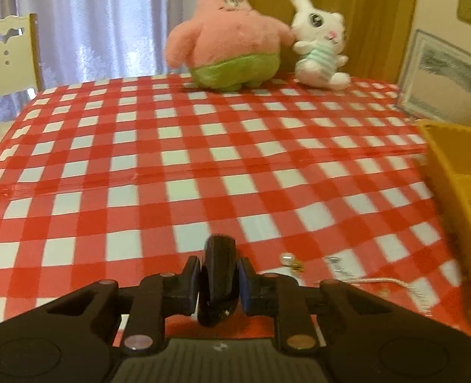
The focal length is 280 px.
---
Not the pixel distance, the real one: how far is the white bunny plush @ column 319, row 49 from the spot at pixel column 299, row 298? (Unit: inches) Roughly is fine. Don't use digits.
Eighteen inches

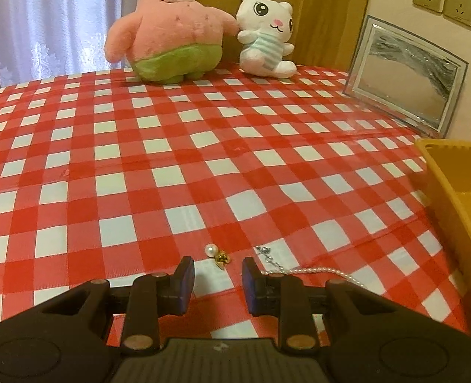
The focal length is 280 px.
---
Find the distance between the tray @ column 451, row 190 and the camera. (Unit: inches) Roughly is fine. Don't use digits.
Eight inches

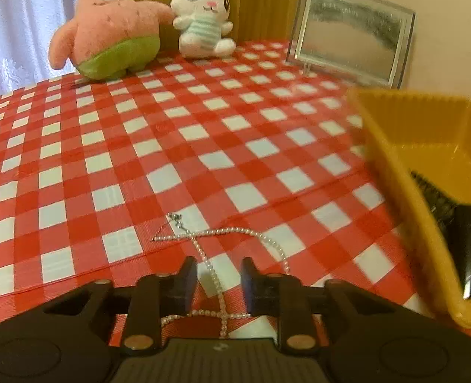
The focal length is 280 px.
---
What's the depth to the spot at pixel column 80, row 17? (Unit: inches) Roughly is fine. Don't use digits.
Thirteen inches

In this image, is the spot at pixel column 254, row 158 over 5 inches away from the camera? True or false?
True

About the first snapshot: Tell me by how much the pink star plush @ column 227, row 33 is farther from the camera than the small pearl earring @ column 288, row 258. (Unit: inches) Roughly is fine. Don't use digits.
Six inches

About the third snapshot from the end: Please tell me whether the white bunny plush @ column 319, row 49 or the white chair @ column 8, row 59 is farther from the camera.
The white chair

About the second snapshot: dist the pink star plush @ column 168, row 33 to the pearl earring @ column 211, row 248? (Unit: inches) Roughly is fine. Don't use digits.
Twelve inches

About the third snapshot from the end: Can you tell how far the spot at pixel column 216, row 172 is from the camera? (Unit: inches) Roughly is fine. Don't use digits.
Eleven inches

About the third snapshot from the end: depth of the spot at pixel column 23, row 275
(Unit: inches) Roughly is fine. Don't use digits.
Six inches

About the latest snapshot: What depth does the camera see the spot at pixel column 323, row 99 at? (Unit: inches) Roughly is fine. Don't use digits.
Fifteen inches

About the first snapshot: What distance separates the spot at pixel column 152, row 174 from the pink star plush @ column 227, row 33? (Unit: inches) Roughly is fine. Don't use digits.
Nine inches

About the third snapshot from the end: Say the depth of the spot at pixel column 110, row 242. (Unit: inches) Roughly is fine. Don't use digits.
Eight inches

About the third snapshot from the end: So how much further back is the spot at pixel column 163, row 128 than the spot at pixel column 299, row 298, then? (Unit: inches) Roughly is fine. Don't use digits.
Nine inches

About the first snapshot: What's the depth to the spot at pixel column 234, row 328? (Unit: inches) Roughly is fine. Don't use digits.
Six inches

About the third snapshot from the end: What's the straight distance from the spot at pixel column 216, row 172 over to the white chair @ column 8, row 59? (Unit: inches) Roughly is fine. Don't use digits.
Fifty-one inches

